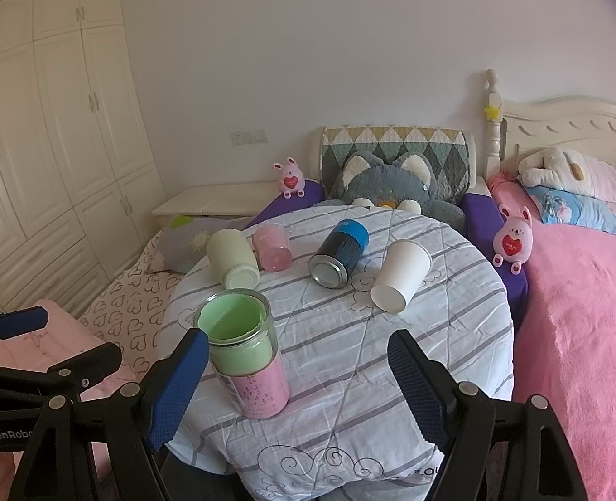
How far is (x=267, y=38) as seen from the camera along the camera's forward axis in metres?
1.153

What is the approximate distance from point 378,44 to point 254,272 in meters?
1.205

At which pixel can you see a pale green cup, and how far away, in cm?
(232, 258), 42.6 cm

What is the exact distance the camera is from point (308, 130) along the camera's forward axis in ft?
4.561

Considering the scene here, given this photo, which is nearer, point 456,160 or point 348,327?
point 348,327

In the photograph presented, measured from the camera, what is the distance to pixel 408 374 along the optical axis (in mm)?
89

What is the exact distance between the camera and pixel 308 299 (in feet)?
1.352

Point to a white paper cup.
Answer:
(401,275)

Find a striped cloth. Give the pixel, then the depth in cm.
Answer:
(438,335), 31.3 cm

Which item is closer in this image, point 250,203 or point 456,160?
point 456,160

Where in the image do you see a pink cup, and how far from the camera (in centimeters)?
(271, 247), 46.0 centimeters

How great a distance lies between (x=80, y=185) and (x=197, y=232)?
3.337 ft

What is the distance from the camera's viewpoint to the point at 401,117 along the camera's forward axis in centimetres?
116.3

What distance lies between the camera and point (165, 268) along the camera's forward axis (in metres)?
1.307

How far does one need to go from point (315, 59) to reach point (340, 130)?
0.401 meters

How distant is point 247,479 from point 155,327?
37.26 inches

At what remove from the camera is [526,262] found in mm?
599

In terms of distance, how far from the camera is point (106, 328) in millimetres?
1014

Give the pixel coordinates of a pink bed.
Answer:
(583, 313)

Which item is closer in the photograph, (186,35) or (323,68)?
(323,68)

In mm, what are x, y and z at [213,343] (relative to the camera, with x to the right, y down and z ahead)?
(-72, 71, 198)

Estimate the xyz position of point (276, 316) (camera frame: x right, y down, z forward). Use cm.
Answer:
(-4.4, 9.4, 38.9)

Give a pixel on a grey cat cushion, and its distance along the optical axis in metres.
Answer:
[388,181], 1.017 metres
